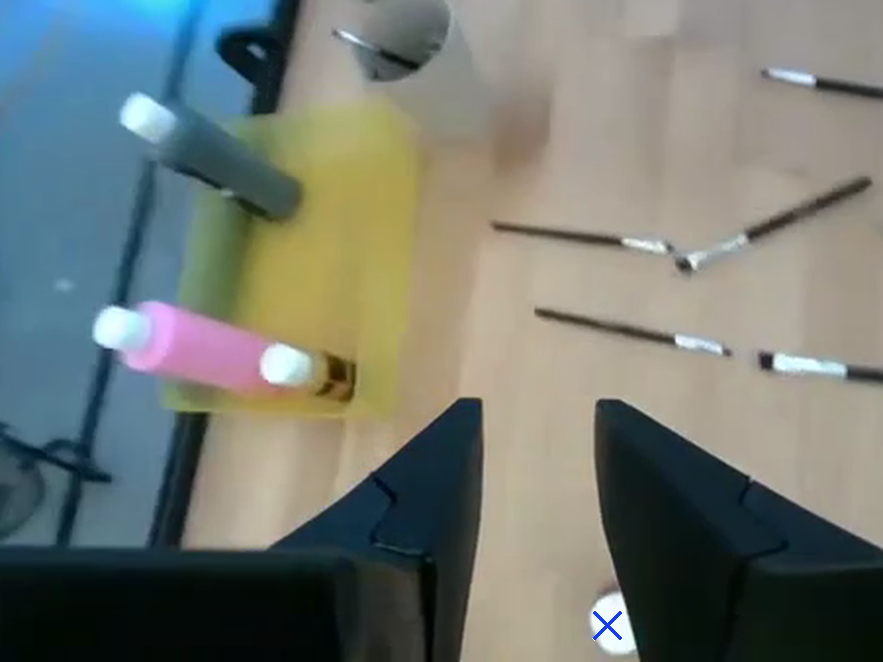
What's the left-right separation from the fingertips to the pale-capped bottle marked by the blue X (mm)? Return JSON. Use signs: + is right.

{"right_mm": 55}

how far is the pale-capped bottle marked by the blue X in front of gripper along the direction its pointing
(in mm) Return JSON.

{"answer_mm": 148}

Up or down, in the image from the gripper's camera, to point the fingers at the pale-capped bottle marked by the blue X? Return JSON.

{"answer": "down"}

